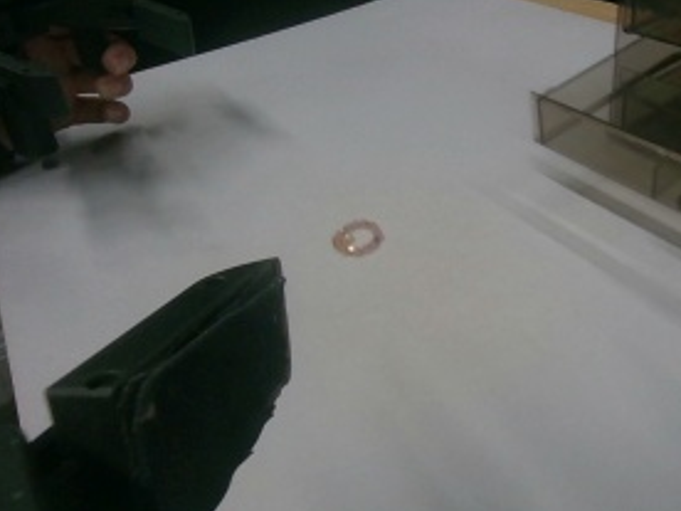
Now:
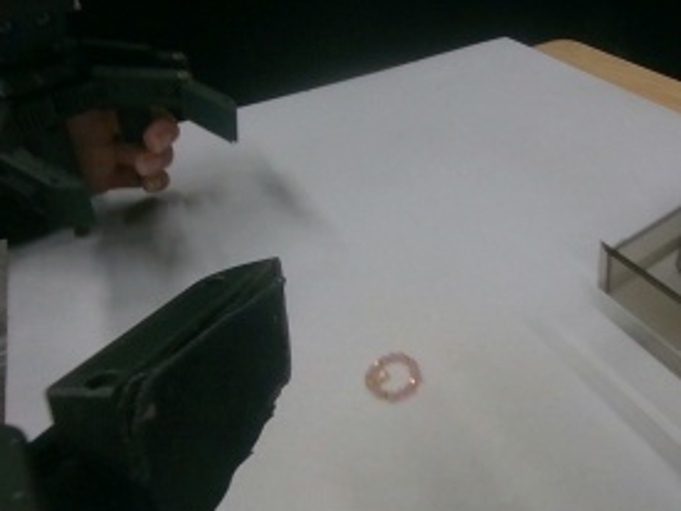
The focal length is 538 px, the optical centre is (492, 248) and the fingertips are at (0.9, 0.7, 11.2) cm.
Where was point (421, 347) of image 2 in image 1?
[380, 214]
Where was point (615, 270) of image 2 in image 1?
[547, 114]
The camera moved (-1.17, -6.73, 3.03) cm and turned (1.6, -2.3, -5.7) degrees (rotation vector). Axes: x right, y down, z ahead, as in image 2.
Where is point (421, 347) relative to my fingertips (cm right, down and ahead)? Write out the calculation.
In image 1: (380, 214)
Lens distortion: small
Corrected for the turn = (380, 214) rotated by (-1.6, 2.3, 5.7) degrees = (406, 219)
Shift in y = 219 − 347 = -128 px
Pixels from centre = 219 − 248 = -29 px
Depth = (focal length × move down − pixels from centre × move ahead) ÷ shift = (538 × (-6.73) − (-29) × 3.03) ÷ (-128) = (-3620.74 − (-87.87)) ÷ (-128) = -3532.87 ÷ (-128) = 27.6 cm
Right of the camera = (x − centre x) × depth ÷ focal length = (421 − 492) × 27.6 ÷ 538 = -3.6 cm
Down from the camera = (y − centre y) × depth ÷ focal length = (347 − 248) × 27.6 ÷ 538 = 5.1 cm
Offset = (right, down, depth) − fingertips = (-3.6, 5.1, 27.6) − (0.9, 0.7, 11.2) = (-4.5, 4.4, 16.4) cm
Between the fingers? no
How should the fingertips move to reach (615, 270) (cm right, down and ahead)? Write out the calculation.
In image 1: (547, 114)
Lens distortion: small
Corrected for the turn = (547, 114) rotated by (-1.6, 2.3, 5.7) degrees = (581, 136)
Shift in y = 136 − 270 = -134 px
Pixels from centre = 136 − 248 = -112 px
Depth = (focal length × move down − pixels from centre × move ahead) ÷ shift = (538 × (-6.73) − (-112) × 3.03) ÷ (-134) = (-3620.74 − (-339.36)) ÷ (-134) = -3281.38 ÷ (-134) = 24.5 cm
Right of the camera = (x − centre x) × depth ÷ focal length = (615 − 492) × 24.5 ÷ 538 = 5.6 cm
Down from the camera = (y − centre y) × depth ÷ focal length = (270 − 248) × 24.5 ÷ 538 = 1.0 cm
Offset = (right, down, depth) − fingertips = (5.6, 1.0, 24.5) − (0.9, 0.7, 11.2) = (4.7, 0.3, 13.3) cm
Between the fingers? no
